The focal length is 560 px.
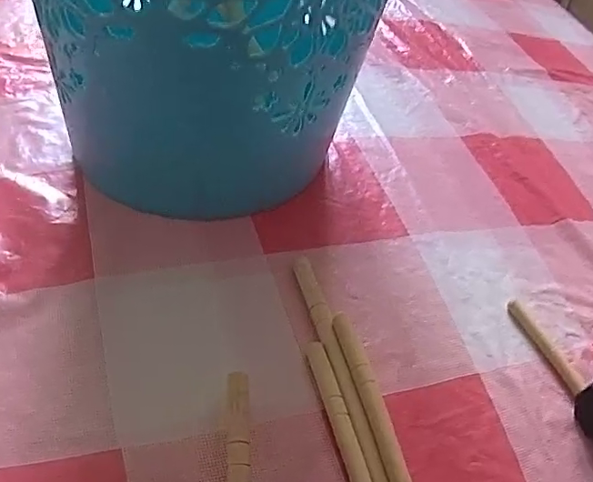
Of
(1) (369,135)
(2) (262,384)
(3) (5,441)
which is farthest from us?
(1) (369,135)

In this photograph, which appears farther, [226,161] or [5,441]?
[226,161]

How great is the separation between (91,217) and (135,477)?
0.303 feet

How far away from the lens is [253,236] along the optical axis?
7.39 inches

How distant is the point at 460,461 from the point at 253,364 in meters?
0.066

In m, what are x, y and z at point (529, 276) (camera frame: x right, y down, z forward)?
(0.089, 0.010, 0.200)

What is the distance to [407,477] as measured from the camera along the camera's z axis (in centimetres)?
13.6

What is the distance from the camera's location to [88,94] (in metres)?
0.156

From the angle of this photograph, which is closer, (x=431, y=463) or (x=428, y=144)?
(x=431, y=463)

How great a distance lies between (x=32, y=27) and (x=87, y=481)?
243 mm

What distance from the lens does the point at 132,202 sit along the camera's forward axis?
0.606 ft

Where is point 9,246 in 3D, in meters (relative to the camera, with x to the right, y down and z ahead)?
(-0.094, -0.001, 0.168)

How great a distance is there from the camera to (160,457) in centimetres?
13.1

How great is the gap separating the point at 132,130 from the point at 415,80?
16.8 cm

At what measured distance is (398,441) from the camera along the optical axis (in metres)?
0.146

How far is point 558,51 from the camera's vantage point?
35.5 centimetres

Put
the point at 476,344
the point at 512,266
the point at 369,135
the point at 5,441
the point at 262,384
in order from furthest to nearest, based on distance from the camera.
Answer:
the point at 369,135
the point at 512,266
the point at 476,344
the point at 262,384
the point at 5,441

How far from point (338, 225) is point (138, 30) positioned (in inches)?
3.89

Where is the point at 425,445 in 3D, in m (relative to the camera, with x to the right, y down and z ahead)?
(0.037, 0.056, 0.147)

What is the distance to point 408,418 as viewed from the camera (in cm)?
15.2

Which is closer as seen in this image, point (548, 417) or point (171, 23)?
point (171, 23)

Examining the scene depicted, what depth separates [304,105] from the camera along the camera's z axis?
0.166 m
